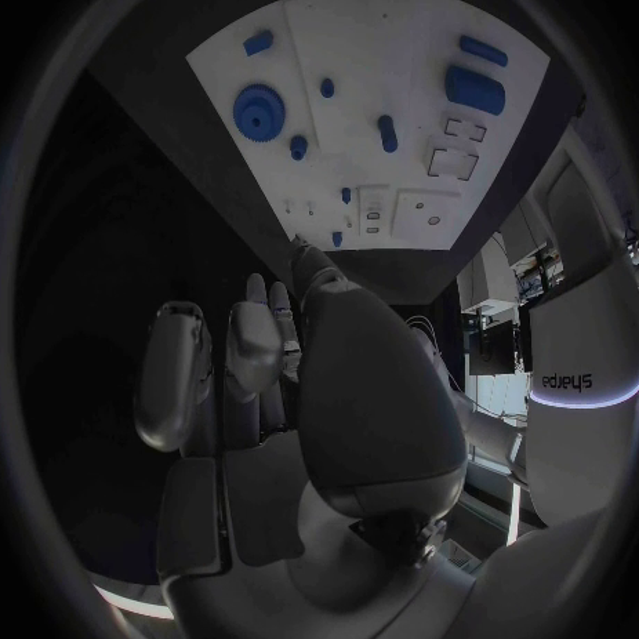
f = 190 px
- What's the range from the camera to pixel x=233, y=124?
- about 170 millimetres
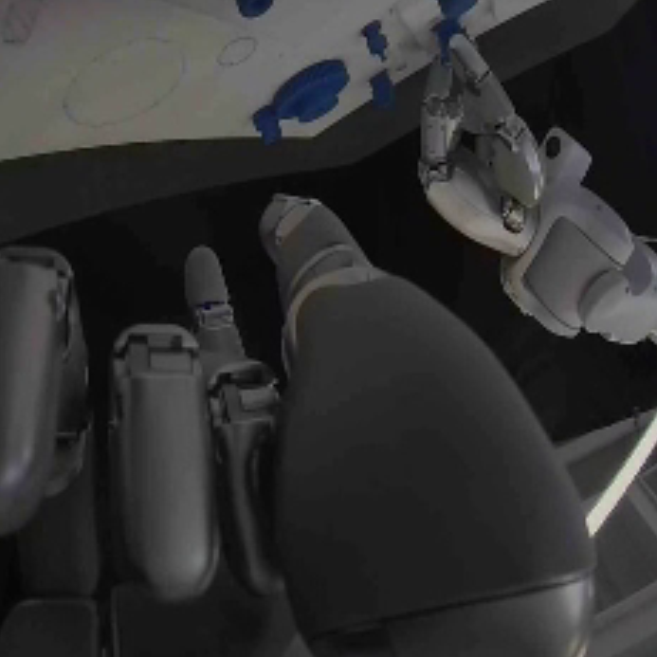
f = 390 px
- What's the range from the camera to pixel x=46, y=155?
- about 168 millimetres
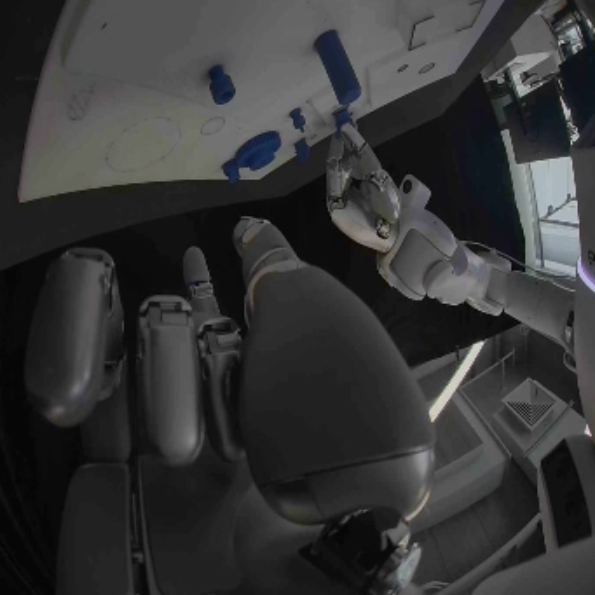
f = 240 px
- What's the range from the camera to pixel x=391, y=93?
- about 272 millimetres
